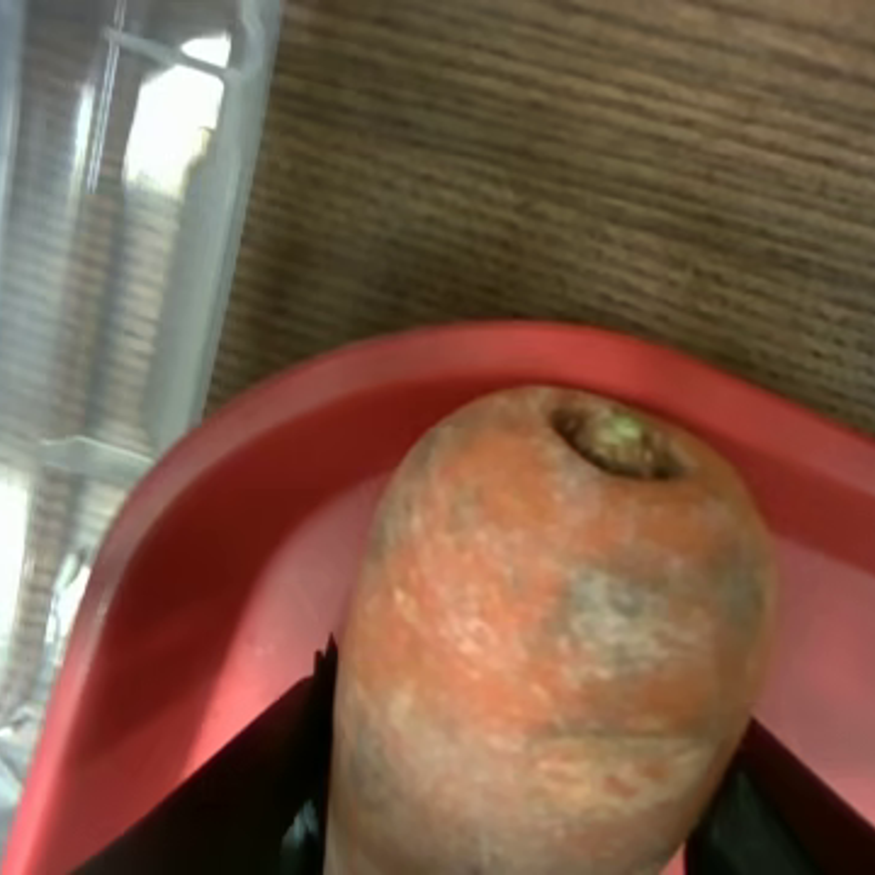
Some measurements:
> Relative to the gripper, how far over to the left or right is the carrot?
right by 0.4 centimetres
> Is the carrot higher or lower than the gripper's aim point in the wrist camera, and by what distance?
up by 3.2 centimetres
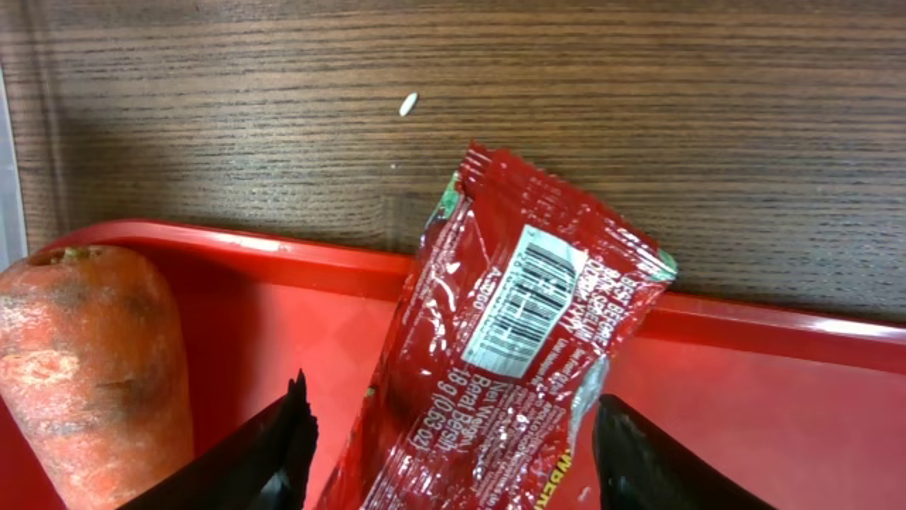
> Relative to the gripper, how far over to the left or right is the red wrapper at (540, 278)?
right by 2.0 centimetres
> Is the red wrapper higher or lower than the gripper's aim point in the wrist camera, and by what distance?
up by 2.2 centimetres
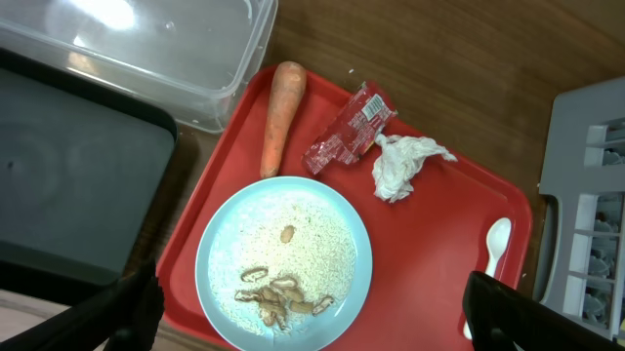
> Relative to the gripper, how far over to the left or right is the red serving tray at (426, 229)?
right by 14.2 centimetres
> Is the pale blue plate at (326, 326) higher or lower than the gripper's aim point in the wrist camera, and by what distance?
down by 22.3 centimetres
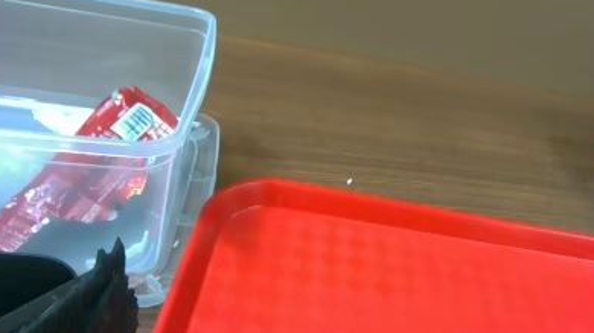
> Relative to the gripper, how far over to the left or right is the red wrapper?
left by 13.1 centimetres
